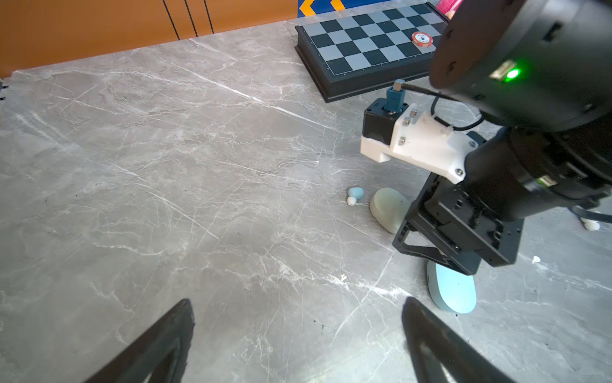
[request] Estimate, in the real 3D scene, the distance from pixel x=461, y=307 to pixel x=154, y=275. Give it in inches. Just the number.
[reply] 13.2
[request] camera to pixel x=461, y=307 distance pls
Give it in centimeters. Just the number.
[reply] 22.1
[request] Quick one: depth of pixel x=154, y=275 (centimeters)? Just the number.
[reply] 24.5
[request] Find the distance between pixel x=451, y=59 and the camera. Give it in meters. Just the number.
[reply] 0.109
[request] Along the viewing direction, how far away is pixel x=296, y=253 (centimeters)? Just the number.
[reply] 26.2
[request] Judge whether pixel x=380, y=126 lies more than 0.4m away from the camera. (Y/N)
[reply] N
